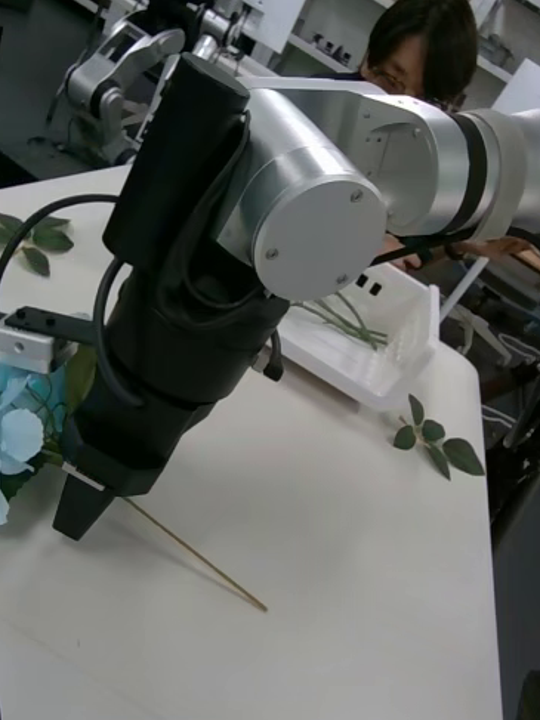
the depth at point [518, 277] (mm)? Maybe 3354 mm.
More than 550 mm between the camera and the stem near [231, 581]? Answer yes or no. no
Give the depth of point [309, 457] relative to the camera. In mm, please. Approximately 595 mm.
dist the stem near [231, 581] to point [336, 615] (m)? Best guess: 0.09 m.
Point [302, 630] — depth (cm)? Its depth is about 42 cm.
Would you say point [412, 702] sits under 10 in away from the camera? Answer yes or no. no
